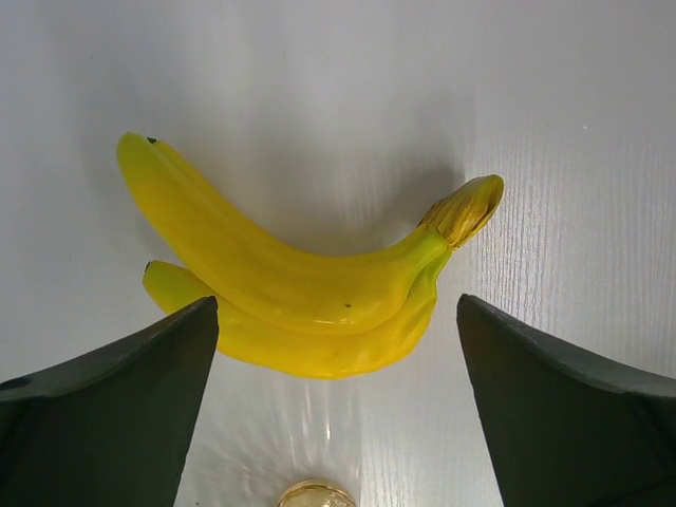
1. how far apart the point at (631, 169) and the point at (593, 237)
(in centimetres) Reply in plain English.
The segment joining the point at (631, 169) and the point at (593, 237) has a length of 4.4 centimetres.
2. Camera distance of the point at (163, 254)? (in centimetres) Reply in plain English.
In this image, the depth of the point at (163, 254) is roughly 25.5 centimetres.
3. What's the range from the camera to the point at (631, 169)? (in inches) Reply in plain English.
The point at (631, 169) has a depth from the camera of 9.4 inches.
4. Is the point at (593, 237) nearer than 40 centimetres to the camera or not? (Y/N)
Y
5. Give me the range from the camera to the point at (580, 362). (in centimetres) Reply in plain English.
Relative to the camera, the point at (580, 362) sits at a depth of 8.5 centimetres.
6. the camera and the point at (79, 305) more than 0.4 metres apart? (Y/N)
N
